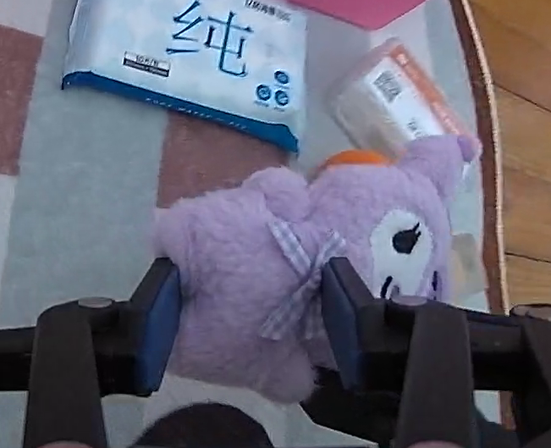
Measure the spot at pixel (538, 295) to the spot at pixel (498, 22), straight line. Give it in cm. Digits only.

22.7

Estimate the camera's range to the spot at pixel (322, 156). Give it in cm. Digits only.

33.2

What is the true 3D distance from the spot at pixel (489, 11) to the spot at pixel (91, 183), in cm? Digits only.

37.4

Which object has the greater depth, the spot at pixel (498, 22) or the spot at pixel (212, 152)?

spot at pixel (498, 22)

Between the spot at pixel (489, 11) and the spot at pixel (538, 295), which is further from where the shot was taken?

spot at pixel (489, 11)

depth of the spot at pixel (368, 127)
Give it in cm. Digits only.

33.4

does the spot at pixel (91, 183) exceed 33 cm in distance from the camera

nope

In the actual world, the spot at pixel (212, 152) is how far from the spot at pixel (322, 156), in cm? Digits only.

6.5

